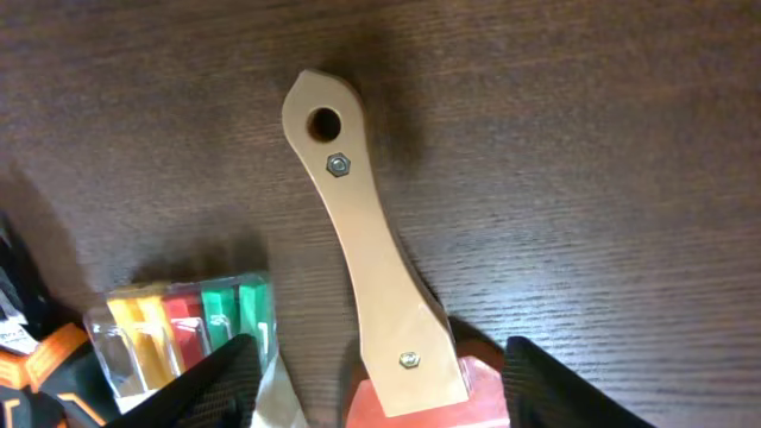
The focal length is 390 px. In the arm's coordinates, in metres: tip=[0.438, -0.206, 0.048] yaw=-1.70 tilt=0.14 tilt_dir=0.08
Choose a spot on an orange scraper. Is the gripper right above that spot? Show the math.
Orange scraper: pixel (432, 386)
Spot straight below the gripper: (380, 279)
Error right in the picture ~ 0.020 m
Error up in the picture ~ -0.043 m
Picture right, in the arm's axes = (cos(yaw), sin(yaw)) = (cos(-1.70), sin(-1.70)) = (-0.129, -0.992)
Picture up, in the arm's axes = (-sin(yaw), cos(yaw)) = (0.992, -0.129)
Move = error right * picture right + error up * picture up = 0.020 * (-0.129, -0.992) + (-0.043) * (0.992, -0.129) = (-0.045, -0.014) m
Goal = tip + move = (0.438, -0.206) + (-0.045, -0.014) = (0.393, -0.220) m
Distance to move = sqrt((-0.045)**2 + (-0.014)**2) = 0.047 m
Lined up (within 0.02 m)? 0.047 >= 0.02, so no
